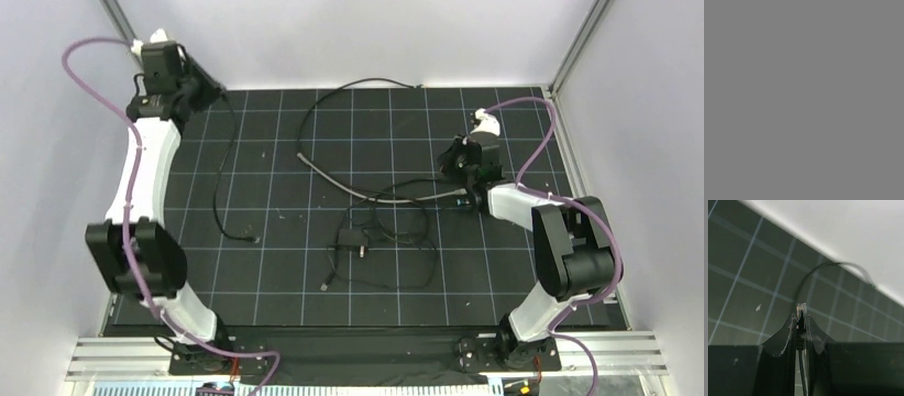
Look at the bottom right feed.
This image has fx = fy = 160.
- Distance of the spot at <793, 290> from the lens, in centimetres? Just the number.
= 47
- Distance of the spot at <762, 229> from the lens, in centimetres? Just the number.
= 44
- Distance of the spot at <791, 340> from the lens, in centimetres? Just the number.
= 9
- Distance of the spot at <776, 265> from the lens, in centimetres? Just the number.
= 45
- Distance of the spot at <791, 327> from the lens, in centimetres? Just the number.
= 11
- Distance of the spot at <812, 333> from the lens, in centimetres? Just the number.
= 10
